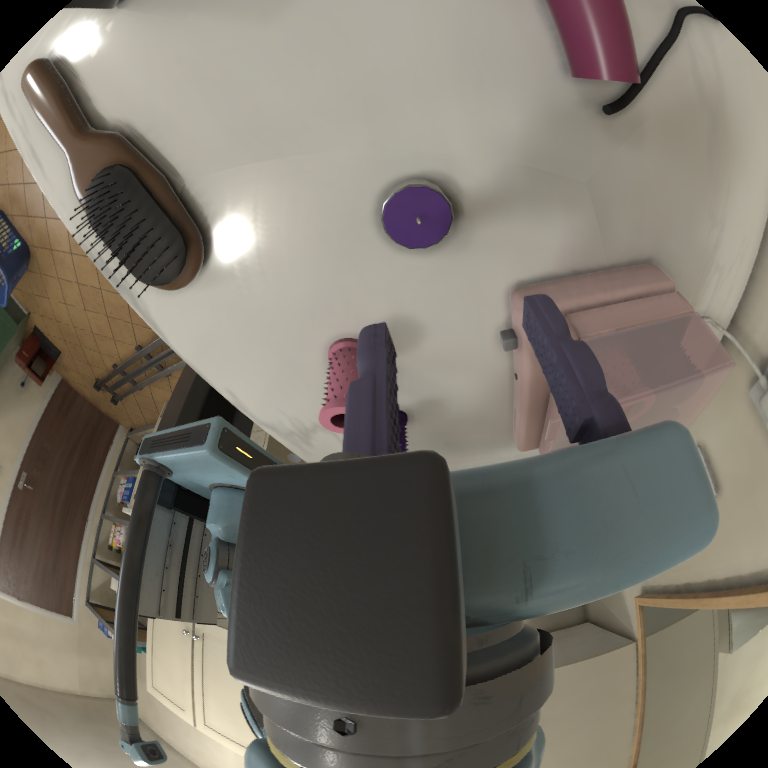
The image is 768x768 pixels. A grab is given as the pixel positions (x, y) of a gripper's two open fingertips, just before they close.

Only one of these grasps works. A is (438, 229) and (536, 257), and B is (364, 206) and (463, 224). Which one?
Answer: B

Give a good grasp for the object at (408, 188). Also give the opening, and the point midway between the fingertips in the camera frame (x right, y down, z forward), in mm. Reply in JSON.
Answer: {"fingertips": [[363, 229], [467, 198]], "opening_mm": 59, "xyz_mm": [17, -92, 141]}

